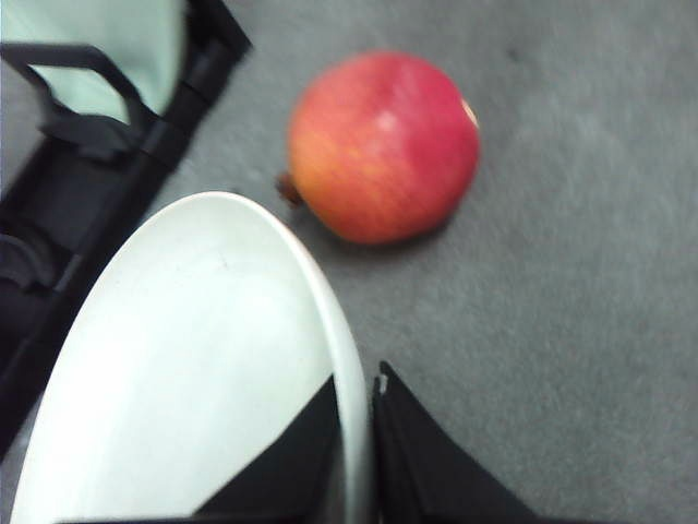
Prompt: checking depth order, the spot at <366, 95> or the spot at <613, 39> nearer the camera?
Response: the spot at <366, 95>

Prompt: Say the depth of the spot at <131, 484>. A rough figure will do.
Response: 0.20 metres

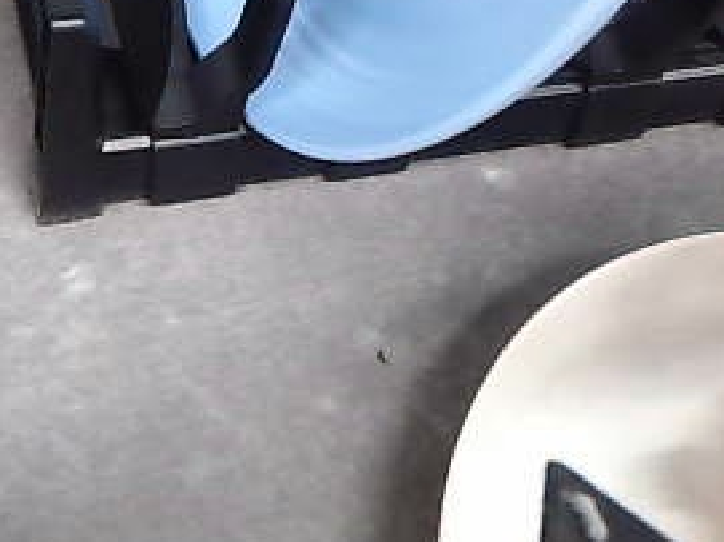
Prompt: Say the depth of the spot at <134, 108>. A rough figure will do.
Response: 0.31 metres

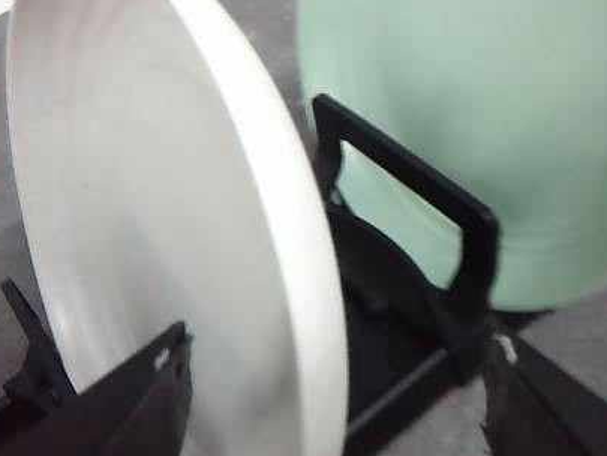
Prompt: Say the depth of the white plate at <165, 225>. A rough figure will do.
Response: 0.24 metres

